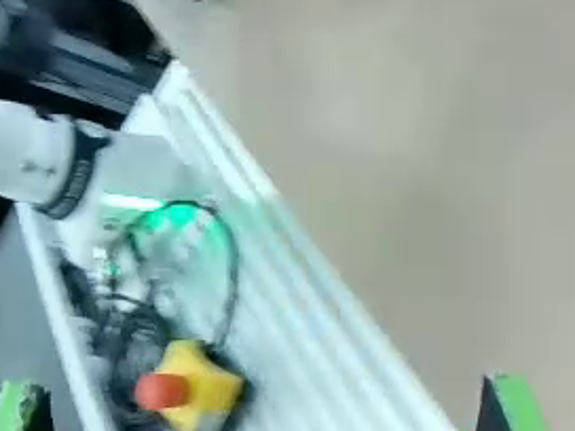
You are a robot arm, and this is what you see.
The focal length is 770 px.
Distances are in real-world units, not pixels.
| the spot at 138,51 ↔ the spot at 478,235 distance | 198 cm |
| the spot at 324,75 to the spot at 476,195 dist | 18 cm |
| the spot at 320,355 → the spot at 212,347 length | 17 cm |
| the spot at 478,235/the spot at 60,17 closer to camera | the spot at 478,235 |
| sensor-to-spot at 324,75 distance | 57 cm |
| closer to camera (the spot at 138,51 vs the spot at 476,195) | the spot at 476,195 |
